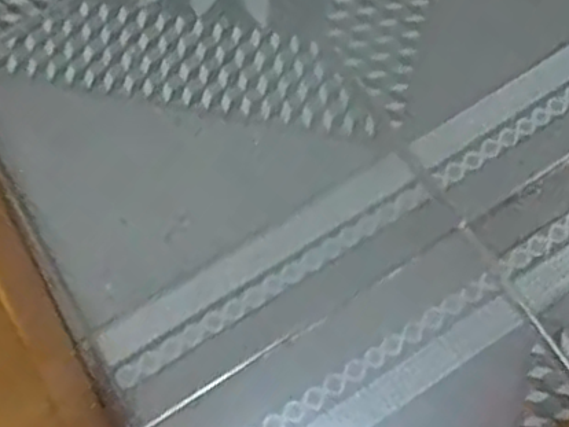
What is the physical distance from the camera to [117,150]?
61.7 cm

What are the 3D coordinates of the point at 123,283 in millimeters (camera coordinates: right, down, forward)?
(-101, 44, 584)

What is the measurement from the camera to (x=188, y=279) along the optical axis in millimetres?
582

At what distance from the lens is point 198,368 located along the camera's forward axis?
0.561m

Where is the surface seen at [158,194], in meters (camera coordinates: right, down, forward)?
(-0.083, -0.013, 0.604)

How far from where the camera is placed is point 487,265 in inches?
21.94

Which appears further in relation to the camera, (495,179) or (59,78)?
(59,78)

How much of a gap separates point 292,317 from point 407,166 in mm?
125

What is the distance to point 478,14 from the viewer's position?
26.65 inches

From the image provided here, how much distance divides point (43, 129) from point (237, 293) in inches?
7.05

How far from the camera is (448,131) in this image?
0.593 metres

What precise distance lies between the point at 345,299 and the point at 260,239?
0.068m

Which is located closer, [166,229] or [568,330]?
[568,330]

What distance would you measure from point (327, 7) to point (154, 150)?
0.162m

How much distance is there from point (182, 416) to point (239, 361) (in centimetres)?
4.6

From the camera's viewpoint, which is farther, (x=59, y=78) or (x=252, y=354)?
(x=59, y=78)

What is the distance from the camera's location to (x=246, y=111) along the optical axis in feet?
2.027

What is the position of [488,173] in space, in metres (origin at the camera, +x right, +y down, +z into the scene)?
(0.135, -0.026, 0.581)

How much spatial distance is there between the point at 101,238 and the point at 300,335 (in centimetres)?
14.6

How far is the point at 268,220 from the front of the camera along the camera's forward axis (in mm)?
587

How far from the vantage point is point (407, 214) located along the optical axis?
57.9 centimetres
